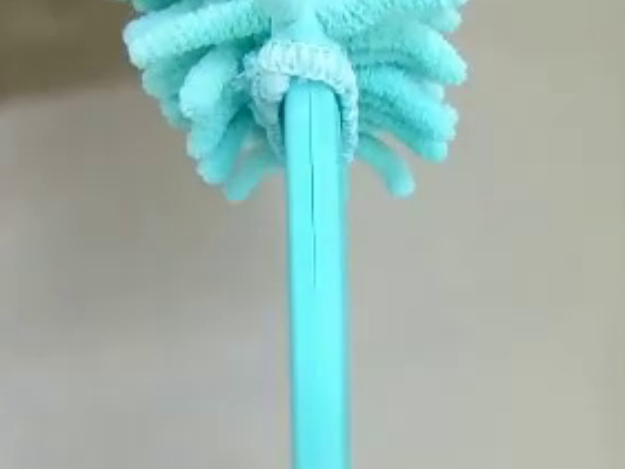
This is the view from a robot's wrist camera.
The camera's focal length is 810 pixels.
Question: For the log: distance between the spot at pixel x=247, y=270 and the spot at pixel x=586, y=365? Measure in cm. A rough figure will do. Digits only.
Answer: 23

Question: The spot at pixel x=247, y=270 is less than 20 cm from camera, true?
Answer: no

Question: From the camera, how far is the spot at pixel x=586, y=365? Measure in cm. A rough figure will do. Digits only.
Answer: 50

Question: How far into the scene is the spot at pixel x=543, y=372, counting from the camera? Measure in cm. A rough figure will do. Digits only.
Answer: 49

